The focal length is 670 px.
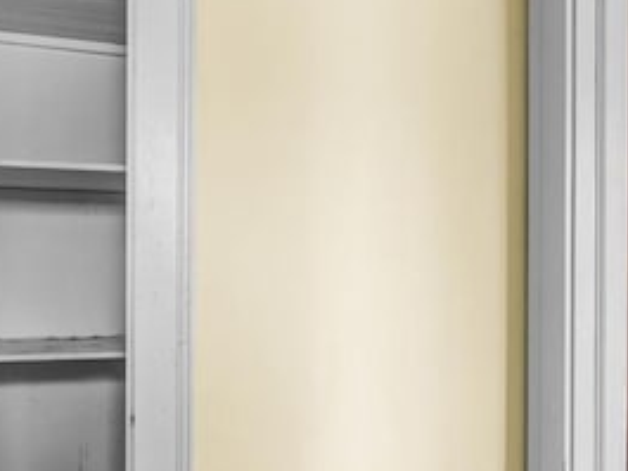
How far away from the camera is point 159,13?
1269 mm

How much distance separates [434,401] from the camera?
1.43 m

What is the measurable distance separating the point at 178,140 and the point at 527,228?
80 centimetres

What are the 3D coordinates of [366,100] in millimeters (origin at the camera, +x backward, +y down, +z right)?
(-1426, -275, 111)

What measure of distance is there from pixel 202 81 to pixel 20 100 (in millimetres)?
1352

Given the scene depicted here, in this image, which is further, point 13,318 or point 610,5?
point 13,318

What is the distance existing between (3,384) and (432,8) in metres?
1.89

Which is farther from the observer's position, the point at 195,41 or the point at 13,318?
the point at 13,318

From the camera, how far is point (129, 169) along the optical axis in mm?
1246

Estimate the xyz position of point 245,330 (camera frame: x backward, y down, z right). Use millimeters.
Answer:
(-1299, 191, -134)

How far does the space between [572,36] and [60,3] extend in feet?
4.88

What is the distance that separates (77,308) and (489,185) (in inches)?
63.1

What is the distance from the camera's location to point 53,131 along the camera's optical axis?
2.41m

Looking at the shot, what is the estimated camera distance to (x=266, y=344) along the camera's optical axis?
1311 millimetres

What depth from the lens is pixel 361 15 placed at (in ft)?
4.71

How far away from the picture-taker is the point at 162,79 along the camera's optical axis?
1.26 m

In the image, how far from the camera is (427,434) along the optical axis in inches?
55.8

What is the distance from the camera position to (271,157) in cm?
134

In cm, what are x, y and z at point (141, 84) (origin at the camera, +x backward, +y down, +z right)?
(-125, -27, -31)

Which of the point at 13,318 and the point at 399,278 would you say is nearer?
the point at 399,278

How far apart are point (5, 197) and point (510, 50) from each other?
1.75 meters
